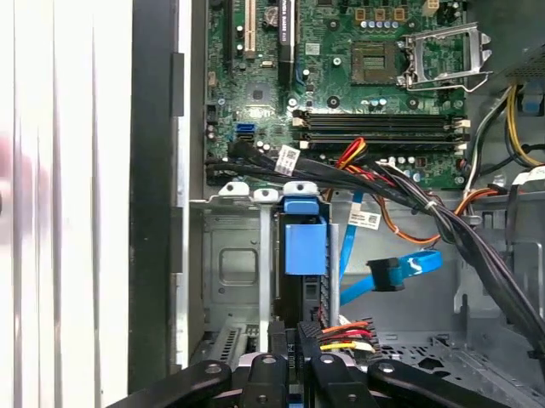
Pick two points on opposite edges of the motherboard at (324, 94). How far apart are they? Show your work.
Real size ≈ 24.4 cm
Edges: (207, 94), (464, 94)
Size in the image = 464 − 207 = 257 px
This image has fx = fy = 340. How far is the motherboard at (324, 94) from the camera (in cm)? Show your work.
Depth = focal length × real size / size in the image = 340 × 24.4 / 257 = 32.3 cm
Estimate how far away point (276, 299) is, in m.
0.18
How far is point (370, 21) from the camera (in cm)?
31.4
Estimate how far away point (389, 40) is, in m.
0.32
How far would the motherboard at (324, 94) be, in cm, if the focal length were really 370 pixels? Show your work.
Depth = focal length × real size / size in the image = 370 × 24.4 / 257 = 35.1 cm
